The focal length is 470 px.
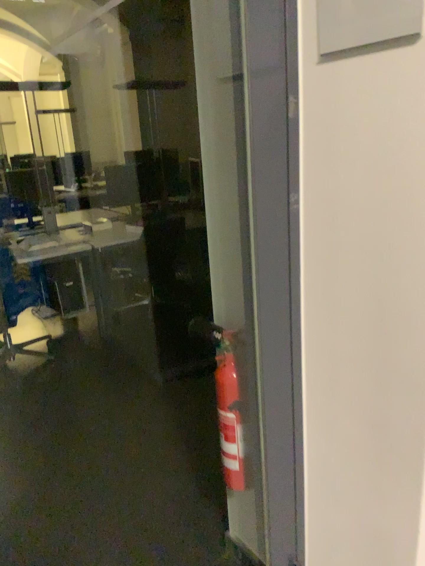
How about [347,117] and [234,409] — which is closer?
[347,117]

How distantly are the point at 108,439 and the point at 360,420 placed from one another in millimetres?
1688

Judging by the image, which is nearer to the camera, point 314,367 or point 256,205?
point 256,205

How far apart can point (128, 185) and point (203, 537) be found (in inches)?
120

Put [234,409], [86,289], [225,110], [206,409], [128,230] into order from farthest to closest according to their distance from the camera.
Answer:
[128,230]
[86,289]
[206,409]
[234,409]
[225,110]

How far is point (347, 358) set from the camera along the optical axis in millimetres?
1033

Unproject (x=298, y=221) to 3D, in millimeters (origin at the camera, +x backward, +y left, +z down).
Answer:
(-1047, -194, -124)

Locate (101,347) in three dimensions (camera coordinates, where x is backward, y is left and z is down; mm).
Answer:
(-3508, 818, 525)

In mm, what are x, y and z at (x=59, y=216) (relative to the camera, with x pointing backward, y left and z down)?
(-4191, 1352, -536)

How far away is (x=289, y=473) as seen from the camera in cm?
120

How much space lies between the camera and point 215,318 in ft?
4.75

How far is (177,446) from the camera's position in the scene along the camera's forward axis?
2.32 m

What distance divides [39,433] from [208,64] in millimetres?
2085

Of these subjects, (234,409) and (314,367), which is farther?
(234,409)

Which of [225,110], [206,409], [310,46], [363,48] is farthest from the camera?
[206,409]

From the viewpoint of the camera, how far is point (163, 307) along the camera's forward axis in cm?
411

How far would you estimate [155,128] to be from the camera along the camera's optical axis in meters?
4.54

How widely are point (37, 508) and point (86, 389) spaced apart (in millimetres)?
982

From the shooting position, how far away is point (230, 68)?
39.8 inches

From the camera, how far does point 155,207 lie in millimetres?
4348

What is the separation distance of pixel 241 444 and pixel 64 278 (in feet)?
8.65

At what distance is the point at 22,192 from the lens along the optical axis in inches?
167

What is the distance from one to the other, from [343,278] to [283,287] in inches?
5.4
